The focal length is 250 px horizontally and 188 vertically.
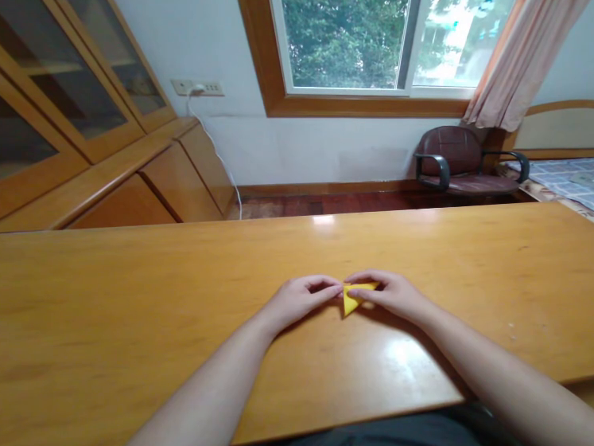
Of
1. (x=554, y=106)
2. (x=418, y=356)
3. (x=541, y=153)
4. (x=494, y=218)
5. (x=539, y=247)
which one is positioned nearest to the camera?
(x=418, y=356)

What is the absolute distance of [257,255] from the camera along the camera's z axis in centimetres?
55.4

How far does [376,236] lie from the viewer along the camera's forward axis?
55.6 cm

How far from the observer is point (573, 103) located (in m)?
1.18

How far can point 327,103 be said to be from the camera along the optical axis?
4.943 feet

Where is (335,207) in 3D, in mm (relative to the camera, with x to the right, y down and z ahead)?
(291, -156, 1874)

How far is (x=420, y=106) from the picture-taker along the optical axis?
4.723 ft

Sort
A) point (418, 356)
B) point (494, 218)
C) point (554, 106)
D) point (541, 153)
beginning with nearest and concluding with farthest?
1. point (418, 356)
2. point (494, 218)
3. point (554, 106)
4. point (541, 153)

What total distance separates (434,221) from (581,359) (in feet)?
1.34

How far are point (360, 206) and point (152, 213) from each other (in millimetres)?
1260

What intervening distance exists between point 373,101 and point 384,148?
39.9 centimetres

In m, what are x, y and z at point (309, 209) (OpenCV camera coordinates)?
(0.100, -0.135, 1.922)

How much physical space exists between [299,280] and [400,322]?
0.625 feet

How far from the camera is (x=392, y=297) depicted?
0.34m

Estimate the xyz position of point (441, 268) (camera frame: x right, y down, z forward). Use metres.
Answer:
(0.289, 0.124, 0.447)

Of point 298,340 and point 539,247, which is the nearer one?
point 298,340

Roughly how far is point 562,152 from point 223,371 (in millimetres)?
2378

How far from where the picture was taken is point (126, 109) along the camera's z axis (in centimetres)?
121.9

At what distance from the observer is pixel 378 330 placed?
14.51 inches

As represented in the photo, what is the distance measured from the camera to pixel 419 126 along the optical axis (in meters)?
1.58

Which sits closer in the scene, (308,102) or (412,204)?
(308,102)

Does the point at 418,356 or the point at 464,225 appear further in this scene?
the point at 464,225

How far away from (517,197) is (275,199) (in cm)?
169.0
